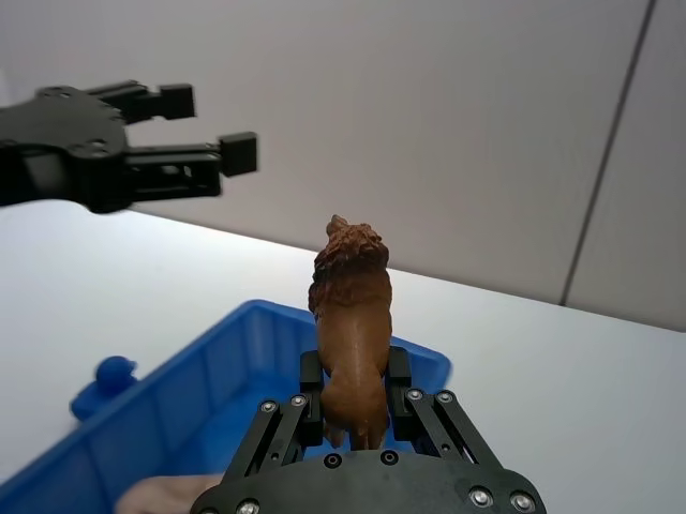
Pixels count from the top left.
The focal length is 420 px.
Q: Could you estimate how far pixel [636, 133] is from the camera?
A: 41.1 centimeters, roughly.
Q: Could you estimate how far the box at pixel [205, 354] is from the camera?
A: 31.5 centimeters, roughly.
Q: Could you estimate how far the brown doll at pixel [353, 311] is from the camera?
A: 16.6 centimeters, roughly.
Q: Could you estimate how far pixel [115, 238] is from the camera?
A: 64.3 centimeters, roughly.
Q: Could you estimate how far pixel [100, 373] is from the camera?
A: 33.0 centimeters, roughly.
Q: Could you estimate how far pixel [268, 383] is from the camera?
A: 37.1 centimeters, roughly.
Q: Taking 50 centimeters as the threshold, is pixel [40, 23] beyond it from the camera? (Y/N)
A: Y
